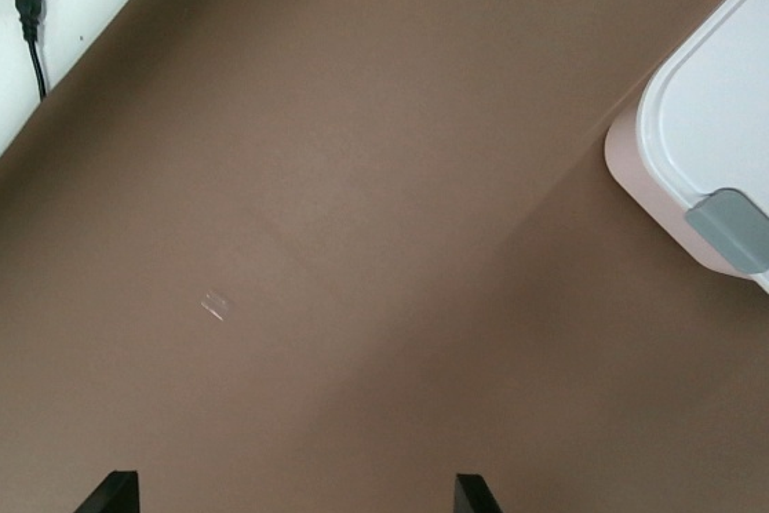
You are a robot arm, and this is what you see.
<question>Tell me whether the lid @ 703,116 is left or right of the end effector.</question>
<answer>My answer: right.</answer>
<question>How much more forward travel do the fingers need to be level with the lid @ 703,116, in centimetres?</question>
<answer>22.2cm in the pointing direction.</answer>
